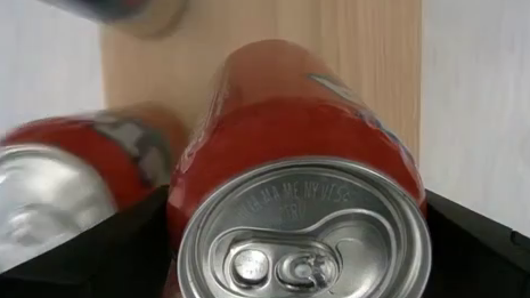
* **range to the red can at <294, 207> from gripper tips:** 36 mm.
